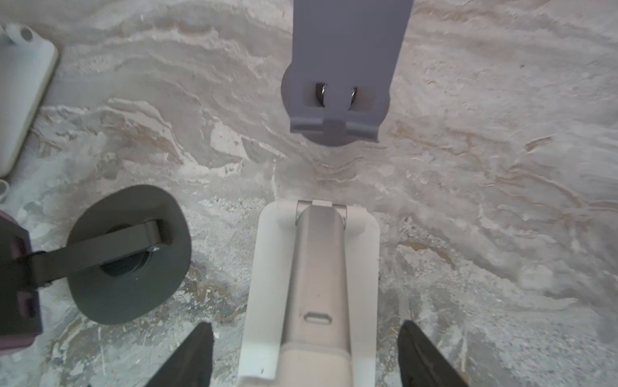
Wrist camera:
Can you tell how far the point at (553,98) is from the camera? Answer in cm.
Roughly 21.8 centimeters
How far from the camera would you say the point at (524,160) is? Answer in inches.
Roughly 8.1 inches
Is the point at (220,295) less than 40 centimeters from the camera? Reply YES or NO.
YES
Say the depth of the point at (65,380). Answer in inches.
Roughly 6.6 inches
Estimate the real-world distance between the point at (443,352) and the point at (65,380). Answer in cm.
Roughly 23.5 centimeters
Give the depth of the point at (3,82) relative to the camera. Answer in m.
Roughly 0.202 meters
